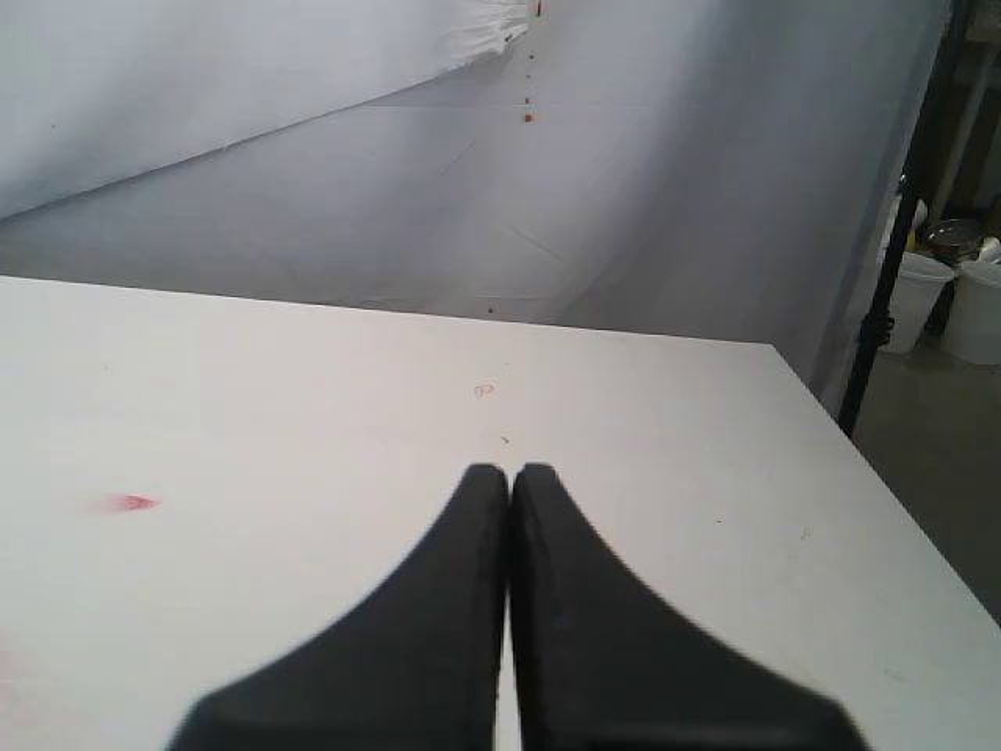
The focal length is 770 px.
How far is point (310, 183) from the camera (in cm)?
92.3
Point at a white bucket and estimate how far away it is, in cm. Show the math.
Position in the image: (972, 337)
Opposite edges: (971, 262), (971, 362)
Size in pixels = 362 - 262 = 100 px
Physical size ~ 33.6 cm
Depth = focal length * physical size / size in pixels = 770 * 33.6 / 100 = 258.7 cm
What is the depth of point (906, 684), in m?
0.378
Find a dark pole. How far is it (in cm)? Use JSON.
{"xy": [873, 329], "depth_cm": 96.9}
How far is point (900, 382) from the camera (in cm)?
236.9
